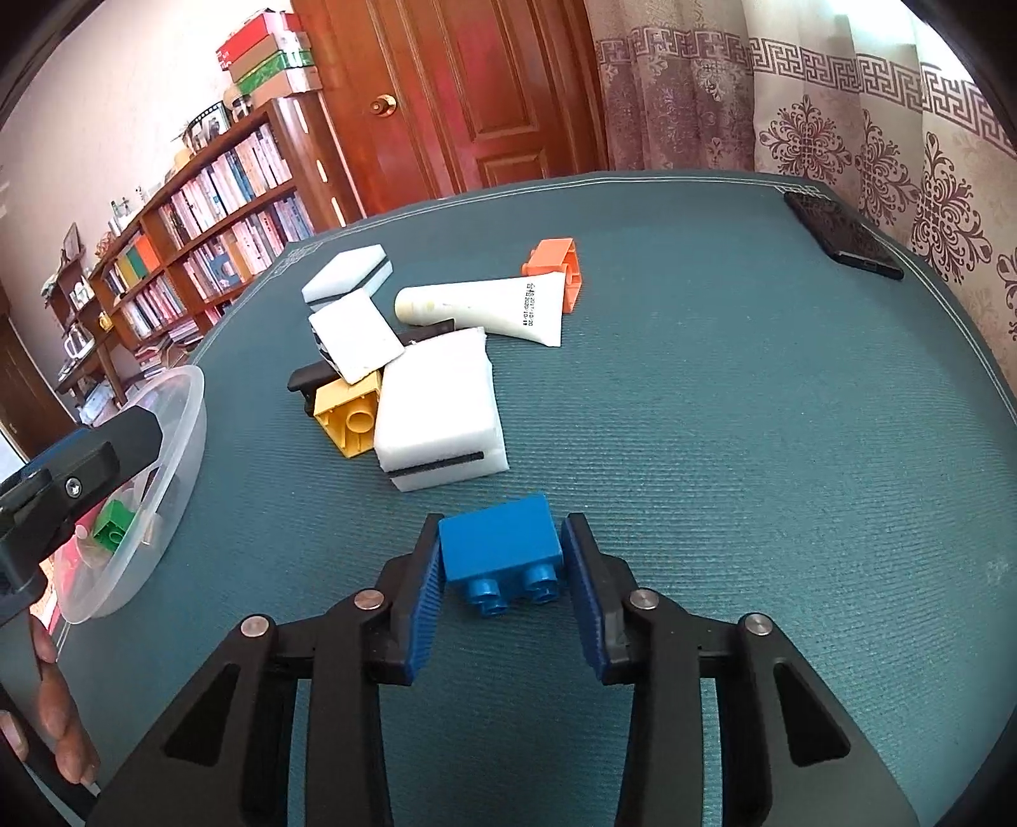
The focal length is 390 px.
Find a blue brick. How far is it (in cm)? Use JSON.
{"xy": [503, 552], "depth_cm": 9.9}
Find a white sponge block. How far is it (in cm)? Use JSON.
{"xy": [439, 423], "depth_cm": 13.7}
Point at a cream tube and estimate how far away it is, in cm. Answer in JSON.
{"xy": [524, 308], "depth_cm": 18.8}
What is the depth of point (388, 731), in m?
0.093
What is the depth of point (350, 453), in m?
0.173
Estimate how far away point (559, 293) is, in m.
0.184
